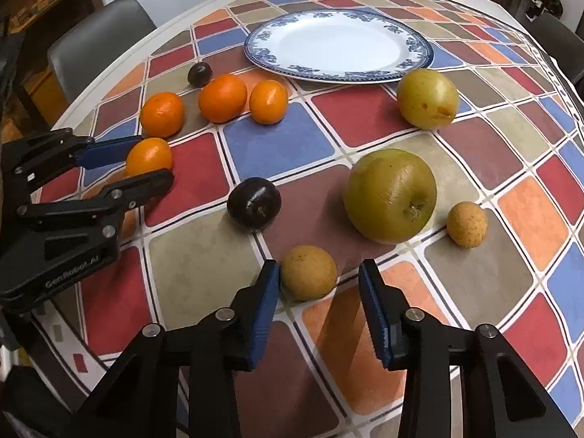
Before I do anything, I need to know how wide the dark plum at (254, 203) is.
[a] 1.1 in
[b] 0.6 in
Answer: a
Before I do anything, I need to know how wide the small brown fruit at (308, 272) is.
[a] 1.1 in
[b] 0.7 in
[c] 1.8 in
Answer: a
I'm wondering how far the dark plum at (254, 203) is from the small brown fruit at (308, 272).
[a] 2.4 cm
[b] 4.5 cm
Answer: b
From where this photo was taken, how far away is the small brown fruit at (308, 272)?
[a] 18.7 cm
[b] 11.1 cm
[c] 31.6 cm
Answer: b
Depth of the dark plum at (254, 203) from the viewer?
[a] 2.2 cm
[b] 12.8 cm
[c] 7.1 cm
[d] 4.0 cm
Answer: b
